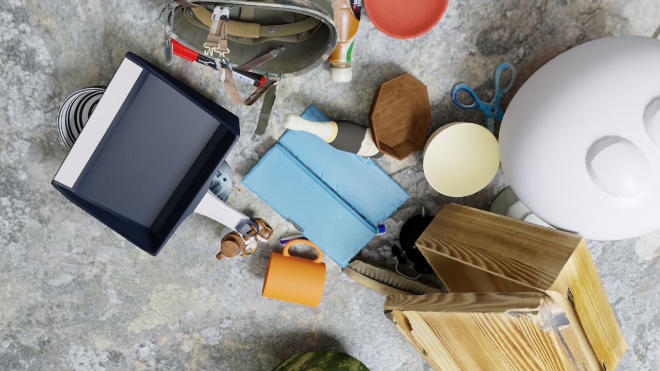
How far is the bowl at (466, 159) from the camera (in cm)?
74.7
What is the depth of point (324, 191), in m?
0.761
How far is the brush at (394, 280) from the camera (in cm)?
84.4
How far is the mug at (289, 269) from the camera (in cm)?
81.8
